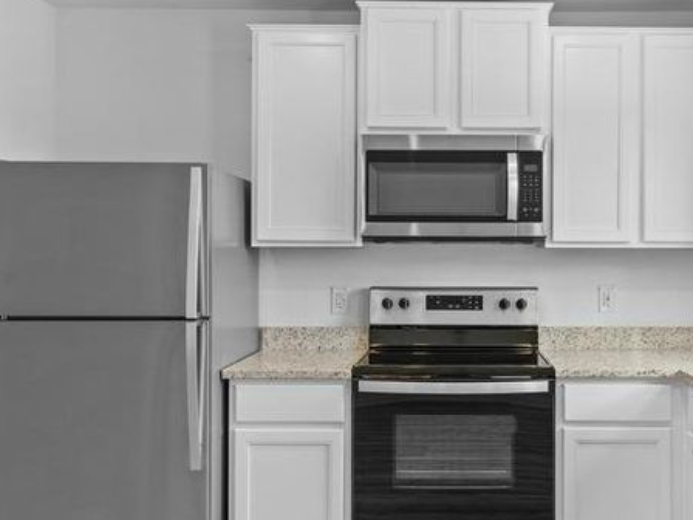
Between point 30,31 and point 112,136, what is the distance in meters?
0.53

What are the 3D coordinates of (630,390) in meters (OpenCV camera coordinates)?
(1.06, 0.49, 2.88)

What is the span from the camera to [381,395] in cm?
296

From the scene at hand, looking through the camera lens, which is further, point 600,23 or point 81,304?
point 600,23

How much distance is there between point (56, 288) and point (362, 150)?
1243mm

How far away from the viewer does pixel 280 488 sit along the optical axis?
9.96 ft

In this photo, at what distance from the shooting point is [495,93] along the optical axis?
10.6ft

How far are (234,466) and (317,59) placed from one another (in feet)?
5.40

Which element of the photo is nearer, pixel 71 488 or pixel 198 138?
pixel 71 488

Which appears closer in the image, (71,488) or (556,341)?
(71,488)

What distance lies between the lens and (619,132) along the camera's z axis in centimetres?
324

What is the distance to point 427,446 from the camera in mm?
2943

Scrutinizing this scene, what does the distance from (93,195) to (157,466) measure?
38.0 inches

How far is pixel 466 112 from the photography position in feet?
10.6

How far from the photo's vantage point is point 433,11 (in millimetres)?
3232

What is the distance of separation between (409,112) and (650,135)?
101 cm

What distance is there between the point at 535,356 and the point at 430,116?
1066 mm

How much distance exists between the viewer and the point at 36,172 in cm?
294

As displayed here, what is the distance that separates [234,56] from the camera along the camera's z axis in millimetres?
3753

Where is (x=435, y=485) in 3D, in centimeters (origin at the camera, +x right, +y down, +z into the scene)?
(33, 83, 293)

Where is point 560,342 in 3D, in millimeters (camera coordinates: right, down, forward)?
(970, 375, 3534)
